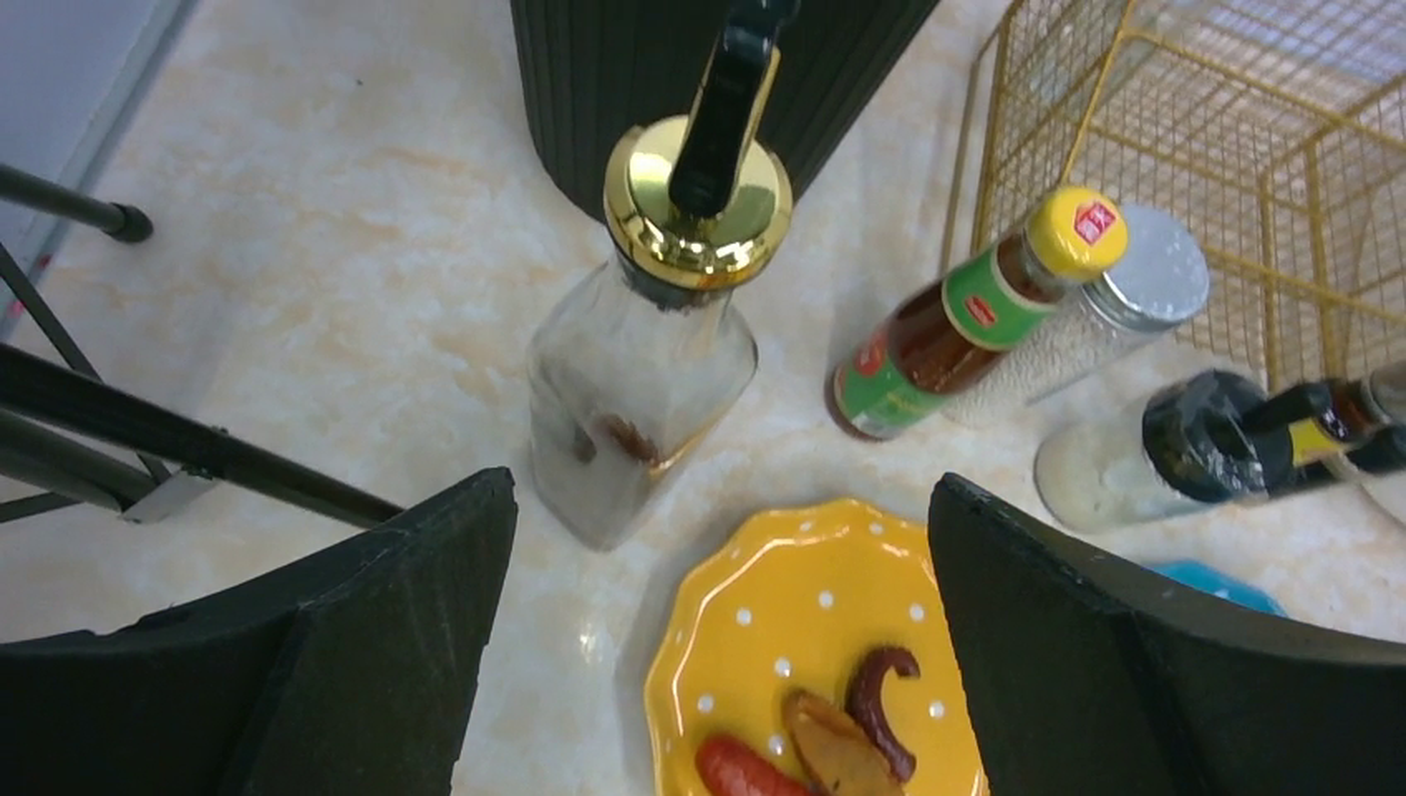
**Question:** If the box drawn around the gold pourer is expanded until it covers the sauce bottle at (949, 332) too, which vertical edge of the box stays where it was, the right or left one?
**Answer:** Left

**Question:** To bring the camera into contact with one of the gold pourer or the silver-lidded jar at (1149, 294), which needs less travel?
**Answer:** The gold pourer

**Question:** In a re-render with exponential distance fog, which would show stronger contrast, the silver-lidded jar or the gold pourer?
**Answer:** The gold pourer

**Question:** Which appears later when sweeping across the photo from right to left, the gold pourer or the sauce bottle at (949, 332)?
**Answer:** The gold pourer

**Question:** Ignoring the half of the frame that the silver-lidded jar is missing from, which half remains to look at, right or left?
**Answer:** Right

